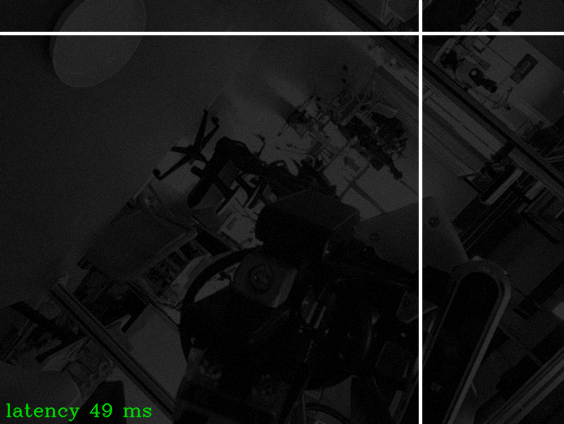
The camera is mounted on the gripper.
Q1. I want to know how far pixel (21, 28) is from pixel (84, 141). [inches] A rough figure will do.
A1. About 14 inches

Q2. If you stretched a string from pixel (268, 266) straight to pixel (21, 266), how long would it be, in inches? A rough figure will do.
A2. About 43 inches

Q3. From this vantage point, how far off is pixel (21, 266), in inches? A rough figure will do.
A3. About 44 inches

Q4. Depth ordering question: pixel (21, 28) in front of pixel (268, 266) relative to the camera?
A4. No

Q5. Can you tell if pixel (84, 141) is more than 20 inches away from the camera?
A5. Yes

